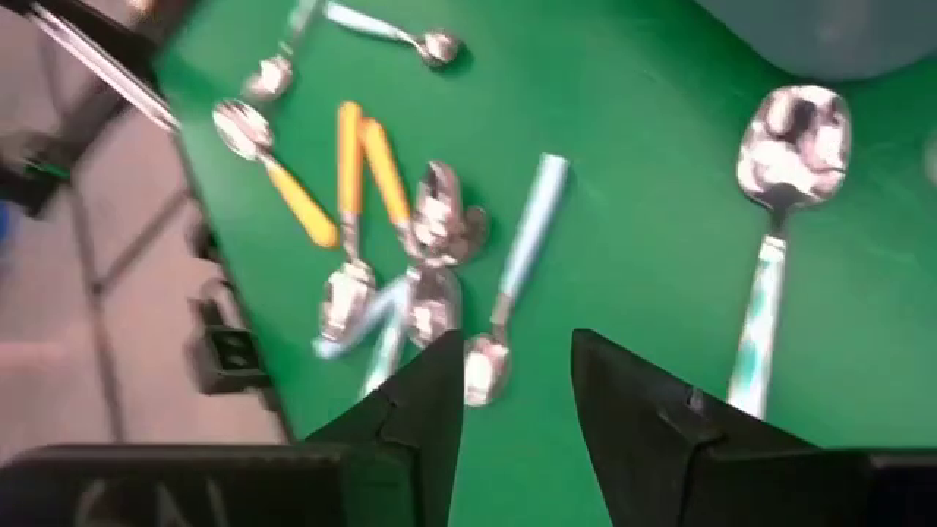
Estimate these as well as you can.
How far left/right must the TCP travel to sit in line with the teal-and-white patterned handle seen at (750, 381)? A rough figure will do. right by 12 cm
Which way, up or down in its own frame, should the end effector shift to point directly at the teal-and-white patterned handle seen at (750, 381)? down
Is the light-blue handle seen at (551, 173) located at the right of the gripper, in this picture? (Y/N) Y
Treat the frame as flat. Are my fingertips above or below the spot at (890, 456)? above
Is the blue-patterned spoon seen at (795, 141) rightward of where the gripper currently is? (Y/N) Y
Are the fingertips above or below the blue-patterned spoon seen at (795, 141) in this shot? below
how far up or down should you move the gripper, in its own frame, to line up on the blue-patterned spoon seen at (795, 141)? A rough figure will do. up by 3 cm
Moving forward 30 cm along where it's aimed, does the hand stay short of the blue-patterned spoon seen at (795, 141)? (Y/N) N
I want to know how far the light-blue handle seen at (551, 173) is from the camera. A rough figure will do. 28 cm
